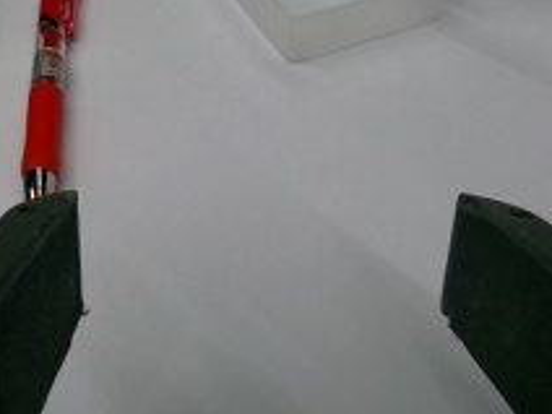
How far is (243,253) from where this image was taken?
0.524 ft

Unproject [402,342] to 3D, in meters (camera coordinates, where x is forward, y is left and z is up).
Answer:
(0.148, -0.031, -0.034)

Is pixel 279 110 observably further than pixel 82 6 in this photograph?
No

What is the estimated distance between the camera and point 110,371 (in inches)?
5.38

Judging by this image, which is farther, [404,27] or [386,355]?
[404,27]

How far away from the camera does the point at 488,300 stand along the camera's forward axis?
0.302 feet

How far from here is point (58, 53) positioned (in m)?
0.20

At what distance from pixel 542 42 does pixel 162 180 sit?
0.16 m

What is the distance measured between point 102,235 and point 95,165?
2.8 cm

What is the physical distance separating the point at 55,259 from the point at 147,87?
12.9 cm

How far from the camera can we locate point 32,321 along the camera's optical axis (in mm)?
74

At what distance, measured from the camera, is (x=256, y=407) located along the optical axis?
13.5 centimetres

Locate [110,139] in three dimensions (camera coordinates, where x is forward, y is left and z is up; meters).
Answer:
(0.183, 0.055, 0.023)

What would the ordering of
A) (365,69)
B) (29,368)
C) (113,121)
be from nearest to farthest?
(29,368), (113,121), (365,69)

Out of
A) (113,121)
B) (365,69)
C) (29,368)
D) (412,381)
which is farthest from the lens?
(365,69)

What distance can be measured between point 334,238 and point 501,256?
0.258 ft

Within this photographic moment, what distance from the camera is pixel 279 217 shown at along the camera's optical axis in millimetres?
169

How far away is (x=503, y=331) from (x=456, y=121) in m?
0.12

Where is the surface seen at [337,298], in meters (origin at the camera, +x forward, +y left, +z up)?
(0.154, -0.016, -0.024)

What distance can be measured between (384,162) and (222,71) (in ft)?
0.22

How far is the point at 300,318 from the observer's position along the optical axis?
0.15 meters

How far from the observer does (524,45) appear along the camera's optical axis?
0.739 ft

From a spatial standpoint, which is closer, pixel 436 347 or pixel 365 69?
pixel 436 347
